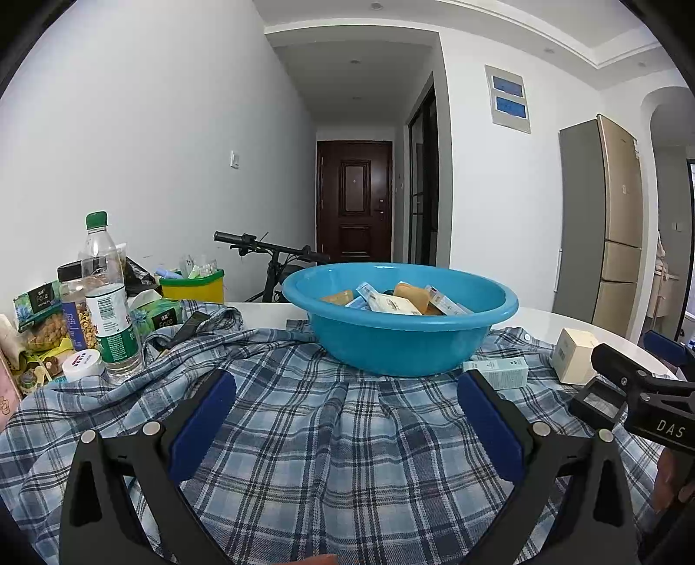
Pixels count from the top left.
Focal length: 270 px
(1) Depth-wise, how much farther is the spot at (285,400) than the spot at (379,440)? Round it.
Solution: around 6 cm
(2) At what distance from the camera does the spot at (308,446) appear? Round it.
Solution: around 20 cm
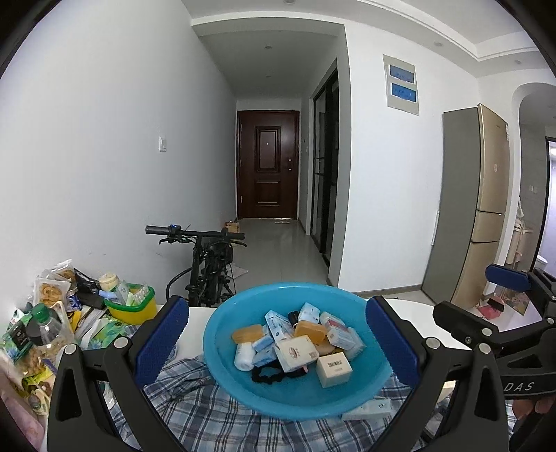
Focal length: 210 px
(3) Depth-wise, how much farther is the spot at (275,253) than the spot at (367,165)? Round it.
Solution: around 128 cm
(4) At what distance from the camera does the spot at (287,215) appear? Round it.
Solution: around 434 cm
